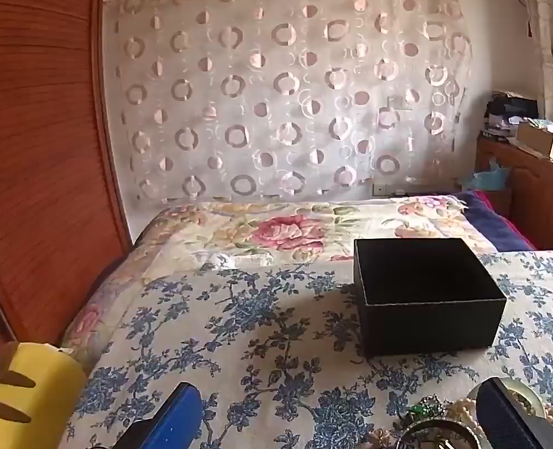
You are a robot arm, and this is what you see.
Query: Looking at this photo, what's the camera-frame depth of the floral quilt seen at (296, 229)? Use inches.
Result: It's about 50.5 in away.
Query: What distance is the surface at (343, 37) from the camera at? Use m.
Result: Roughly 1.854 m from the viewpoint.
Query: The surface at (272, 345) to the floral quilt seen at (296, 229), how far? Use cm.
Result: I'd say 98.1 cm.
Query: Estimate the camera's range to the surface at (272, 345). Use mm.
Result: Roughly 308 mm.
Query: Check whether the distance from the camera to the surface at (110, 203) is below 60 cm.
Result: No.
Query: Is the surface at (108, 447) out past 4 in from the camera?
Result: Yes.
